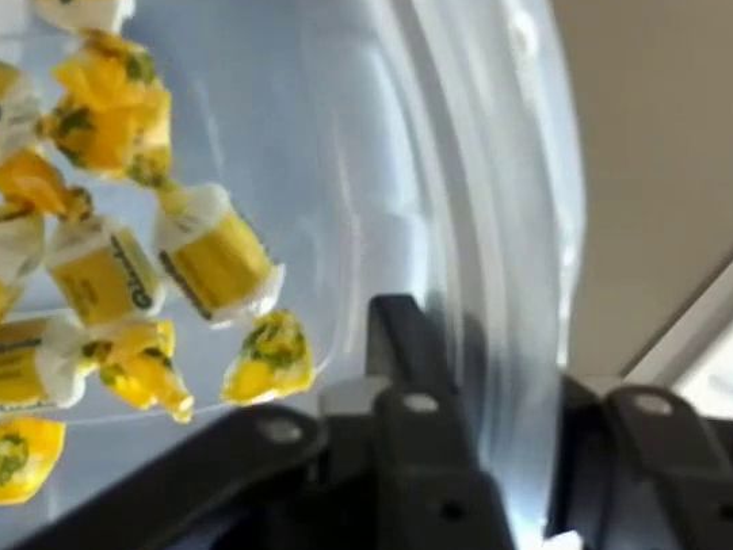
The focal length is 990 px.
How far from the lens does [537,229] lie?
0.14 metres

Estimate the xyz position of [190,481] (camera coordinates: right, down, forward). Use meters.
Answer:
(-0.020, 0.023, 0.108)

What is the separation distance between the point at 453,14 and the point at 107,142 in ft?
0.20

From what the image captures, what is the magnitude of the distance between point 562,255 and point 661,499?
1.79 inches

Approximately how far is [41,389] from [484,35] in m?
0.10

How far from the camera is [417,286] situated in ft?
0.59

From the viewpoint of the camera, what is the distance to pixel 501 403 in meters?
0.14

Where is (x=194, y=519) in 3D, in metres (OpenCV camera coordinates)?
(-0.018, 0.025, 0.102)

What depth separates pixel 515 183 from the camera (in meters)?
0.14

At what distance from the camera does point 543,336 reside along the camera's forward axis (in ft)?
0.47

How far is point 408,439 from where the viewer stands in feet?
0.39

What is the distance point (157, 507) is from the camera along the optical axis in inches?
4.06

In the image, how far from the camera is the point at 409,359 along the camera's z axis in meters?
0.14

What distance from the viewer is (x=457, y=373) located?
15.2 centimetres

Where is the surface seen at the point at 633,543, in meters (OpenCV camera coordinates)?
(0.025, 0.026, 0.098)

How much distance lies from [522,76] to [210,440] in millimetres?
63

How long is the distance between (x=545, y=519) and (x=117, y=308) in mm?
80
